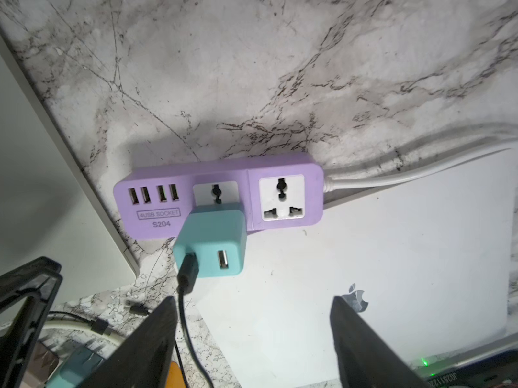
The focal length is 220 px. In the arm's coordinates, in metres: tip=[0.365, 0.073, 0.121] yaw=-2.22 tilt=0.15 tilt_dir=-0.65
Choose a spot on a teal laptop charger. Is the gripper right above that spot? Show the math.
Teal laptop charger: at (210, 245)
Going straight down, the gripper lands at: (256, 222)
Gap right in the image ≈ -0.026 m
Gap up in the image ≈ 0.010 m (measured in the arm's xy plane; from this camera angle, the point appears below the landing spot)
Image right, in the arm's axes = (cos(yaw), sin(yaw)) = (cos(-2.22), sin(-2.22)) = (-0.605, -0.797)
Image up, in the arm's axes = (-sin(yaw), cos(yaw)) = (0.797, -0.605)
Move = gap right × image right + gap up × image up = -0.026 × (-0.605, -0.797) + 0.010 × (0.797, -0.605) = (0.024, 0.015) m
Goal = tip + move = (0.365, 0.073) + (0.024, 0.015) = (0.389, 0.088) m
Length of the move = √(0.024² + 0.015²) = 0.028 m
Lined up (within 0.02 m)? 0.028 ≥ 0.02, so no
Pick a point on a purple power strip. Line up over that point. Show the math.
Purple power strip: at (285, 175)
Going straight down, the gripper lands at: (256, 222)
Gap right in the image ≈ 0.021 m
Gap up in the image ≈ 0.037 m
Image right, in the arm's axes = (cos(yaw), sin(yaw)) = (cos(-2.22), sin(-2.22)) = (-0.605, -0.797)
Image up, in the arm's axes = (-sin(yaw), cos(yaw)) = (0.797, -0.605)
Move = gap right × image right + gap up × image up = 0.021 × (-0.605, -0.797) + 0.037 × (0.797, -0.605) = (0.017, -0.039) m
Goal = tip + move = (0.365, 0.073) + (0.017, -0.039) = (0.382, 0.034) m
Length of the move = √(0.017² + (-0.039)²) = 0.043 m
Already lined up (within 0.02 m)? 0.043 ≥ 0.02, so no
